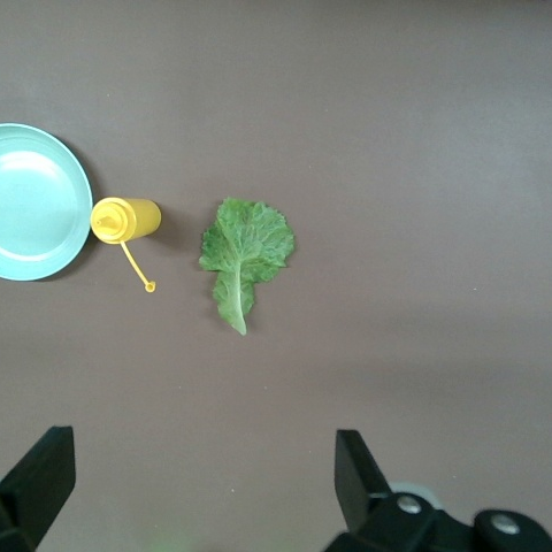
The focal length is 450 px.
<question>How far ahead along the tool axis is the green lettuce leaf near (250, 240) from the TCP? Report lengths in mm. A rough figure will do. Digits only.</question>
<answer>422</answer>
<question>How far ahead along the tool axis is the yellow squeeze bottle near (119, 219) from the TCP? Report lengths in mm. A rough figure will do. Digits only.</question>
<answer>288</answer>
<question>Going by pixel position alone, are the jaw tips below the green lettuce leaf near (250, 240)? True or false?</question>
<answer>true</answer>
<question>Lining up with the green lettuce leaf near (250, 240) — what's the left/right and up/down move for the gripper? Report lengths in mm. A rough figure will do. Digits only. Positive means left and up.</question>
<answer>(-29, 59)</answer>
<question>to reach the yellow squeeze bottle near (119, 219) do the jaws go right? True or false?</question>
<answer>false</answer>
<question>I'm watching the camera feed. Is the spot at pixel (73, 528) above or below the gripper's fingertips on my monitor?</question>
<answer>below</answer>
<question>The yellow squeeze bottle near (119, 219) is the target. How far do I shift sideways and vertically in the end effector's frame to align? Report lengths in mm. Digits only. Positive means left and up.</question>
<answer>(105, 85)</answer>
